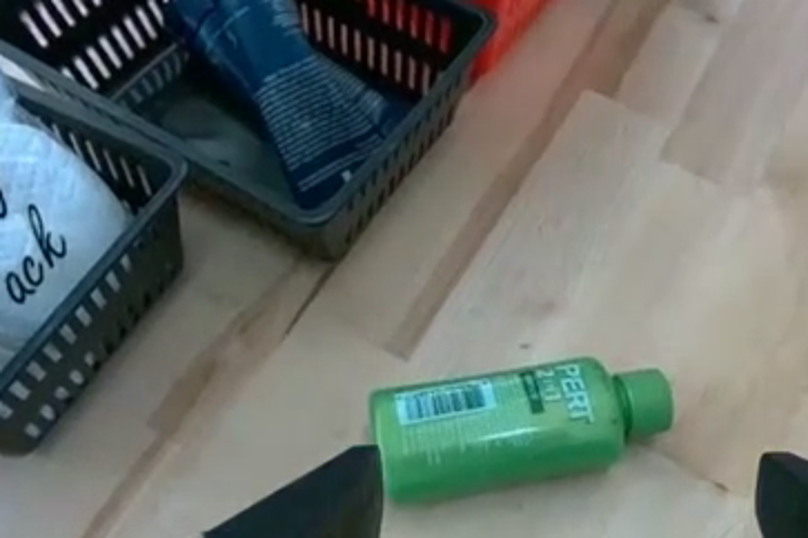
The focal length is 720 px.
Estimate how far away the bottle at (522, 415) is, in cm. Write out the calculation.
Physical size ~ 3.6 cm
Edge pixels: (515, 370), (533, 480)
Apparent size = sqrt((533 - 515)**2 + (480 - 370)**2) = 111 px
Depth = focal length * physical size / apparent size = 720 * 3.6 / 111 = 23.4 cm
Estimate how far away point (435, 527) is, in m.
0.238
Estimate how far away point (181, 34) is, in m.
0.296
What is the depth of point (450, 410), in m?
0.227
